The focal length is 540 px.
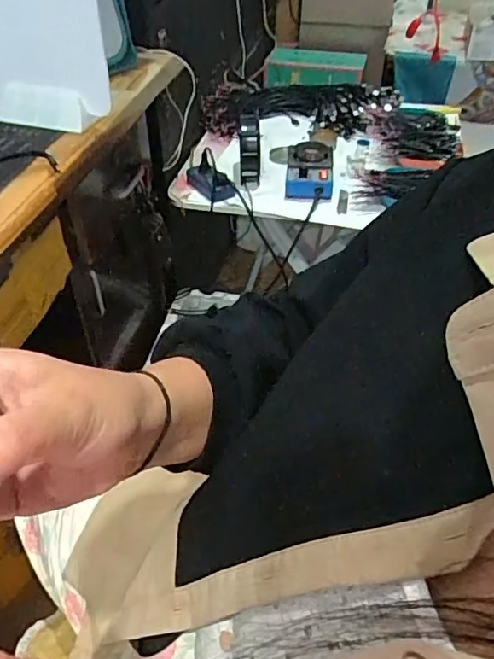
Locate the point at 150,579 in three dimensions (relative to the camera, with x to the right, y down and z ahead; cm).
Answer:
(-6.3, 16.3, 36.3)

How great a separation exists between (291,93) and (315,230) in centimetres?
38.2

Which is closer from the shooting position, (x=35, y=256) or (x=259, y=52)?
(x=35, y=256)

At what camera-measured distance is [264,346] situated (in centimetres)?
34.6

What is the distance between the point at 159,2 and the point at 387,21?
115.5 cm

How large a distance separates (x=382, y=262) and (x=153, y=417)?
16.9 cm

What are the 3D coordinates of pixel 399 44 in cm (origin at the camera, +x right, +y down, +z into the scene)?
(45.1, -84.2, 158.7)

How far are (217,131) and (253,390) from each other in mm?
1055

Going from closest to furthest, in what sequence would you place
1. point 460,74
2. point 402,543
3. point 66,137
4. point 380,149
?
point 402,543
point 66,137
point 380,149
point 460,74

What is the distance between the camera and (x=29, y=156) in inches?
24.42

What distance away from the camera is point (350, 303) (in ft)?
1.121

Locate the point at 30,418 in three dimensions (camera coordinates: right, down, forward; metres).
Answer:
(-0.082, 0.034, 0.205)

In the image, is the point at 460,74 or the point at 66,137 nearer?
the point at 66,137

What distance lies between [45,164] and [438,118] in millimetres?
967

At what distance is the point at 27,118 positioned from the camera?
70.2cm

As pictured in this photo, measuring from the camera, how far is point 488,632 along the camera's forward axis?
7.60 inches

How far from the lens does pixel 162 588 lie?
34.9 centimetres

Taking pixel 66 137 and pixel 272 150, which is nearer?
pixel 66 137

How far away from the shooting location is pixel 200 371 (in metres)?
0.325

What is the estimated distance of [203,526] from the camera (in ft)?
1.103

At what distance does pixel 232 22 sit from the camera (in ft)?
4.361

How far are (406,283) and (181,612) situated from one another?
24.0cm

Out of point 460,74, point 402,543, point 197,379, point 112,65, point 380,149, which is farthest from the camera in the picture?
point 460,74
